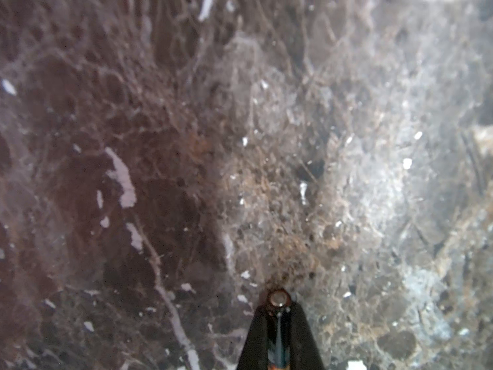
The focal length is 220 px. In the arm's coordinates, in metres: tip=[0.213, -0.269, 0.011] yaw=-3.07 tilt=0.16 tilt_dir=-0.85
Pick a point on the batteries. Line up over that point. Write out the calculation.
Batteries: pixel (278, 299)
Where the gripper would land: (277, 319)
Error right in the picture ≈ 0.001 m
Error up in the picture ≈ 0.011 m
Picture right, in the arm's axes = (cos(yaw), sin(yaw)) = (cos(-3.07), sin(-3.07)) = (-0.997, -0.072)
Picture up, in the arm's axes = (-sin(yaw), cos(yaw)) = (0.072, -0.997)
Move = error right × picture right + error up × picture up = 0.001 × (-0.997, -0.072) + 0.011 × (0.072, -0.997) = (0.000, -0.011) m
New position = tip + move = (0.213, -0.269) + (0.000, -0.011) = (0.213, -0.280) m
Distance to move = √(0.000² + (-0.011)²) = 0.011 m
Lined up before moving (within 0.02 m)? 0.011 < 0.02, so yes
